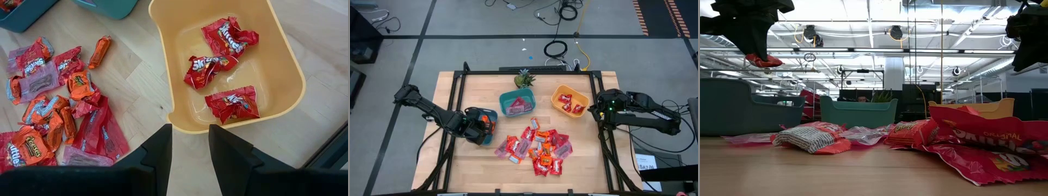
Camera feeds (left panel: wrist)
[request] how far is it pixel (208,59) to the yellow bin at (283,59)
Answer in centimetres. Answer in JSON.
[reply] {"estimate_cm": 9.5}
[request] What's the depth to the yellow bin at (283,59), in centimetres? Answer in JSON.
[reply] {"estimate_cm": 18.9}
[request] Of the two, pixel (98,76) and pixel (332,80), which one is farther back? Answer in JSON.
[reply] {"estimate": "pixel (98,76)"}
[request] Tell me how far into the scene pixel (94,120) sits, measured from the camera. Answer in centimetres. Answer in JSON.
[reply] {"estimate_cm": 30.4}
[request] In terms of distance to the camera, which is greater: pixel (262,142) or pixel (105,55)? Answer in JSON.
[reply] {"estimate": "pixel (105,55)"}
[request] I need to know: is pixel (208,59) nearer the camera than pixel (20,65) is? Answer in JSON.
[reply] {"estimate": true}
[request] Measure how far pixel (98,76) and pixel (262,142) are from each other. Answer in centimetres. Answer in JSON.
[reply] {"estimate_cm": 31.0}
